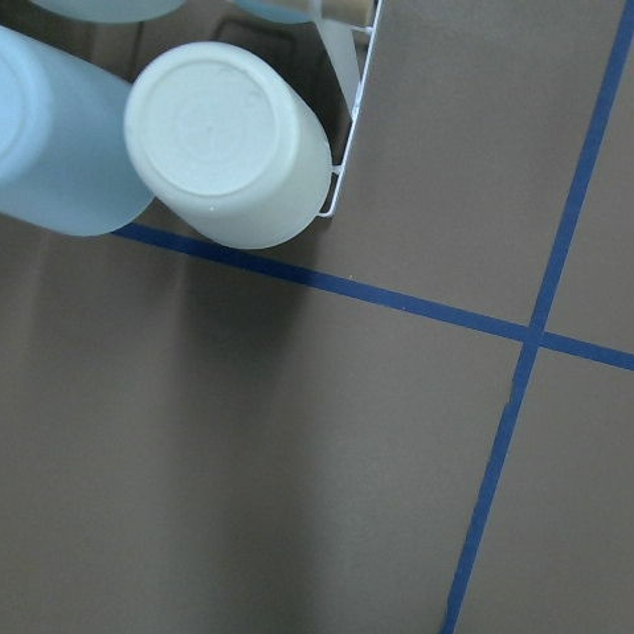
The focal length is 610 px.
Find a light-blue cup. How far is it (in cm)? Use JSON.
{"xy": [53, 168], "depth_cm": 21.0}
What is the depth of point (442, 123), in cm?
35.6
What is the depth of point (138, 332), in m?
0.366
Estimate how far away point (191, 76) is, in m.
0.196
